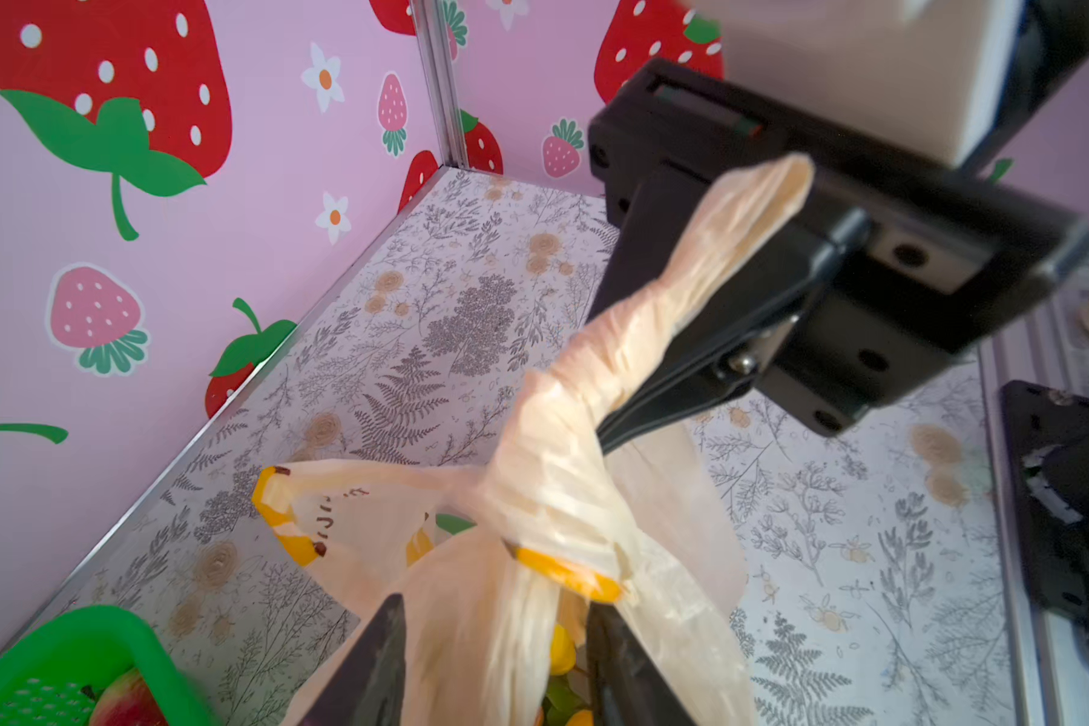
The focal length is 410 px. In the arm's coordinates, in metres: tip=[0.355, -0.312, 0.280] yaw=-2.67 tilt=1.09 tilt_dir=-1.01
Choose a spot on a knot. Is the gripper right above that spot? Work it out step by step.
Knot: pixel (551, 478)
Spot straight below the gripper: (495, 616)
Gap right in the picture ~ 0.016 m
Gap up in the picture ~ 0.016 m
Picture right, in the arm's axes = (cos(yaw), sin(yaw)) = (cos(-2.67), sin(-2.67)) = (-0.891, -0.454)
Picture up, in the arm's axes = (-sin(yaw), cos(yaw)) = (0.454, -0.891)
Move = gap right * picture right + gap up * picture up = 0.016 * (-0.891, -0.454) + 0.016 * (0.454, -0.891) = (-0.007, -0.022) m
Target = tip + move = (0.355, -0.312) + (-0.007, -0.022) = (0.348, -0.334) m
Length of the move = sqrt((-0.007)**2 + (-0.022)**2) = 0.023 m
Lined up (within 0.02 m)? 0.023 >= 0.02, so no
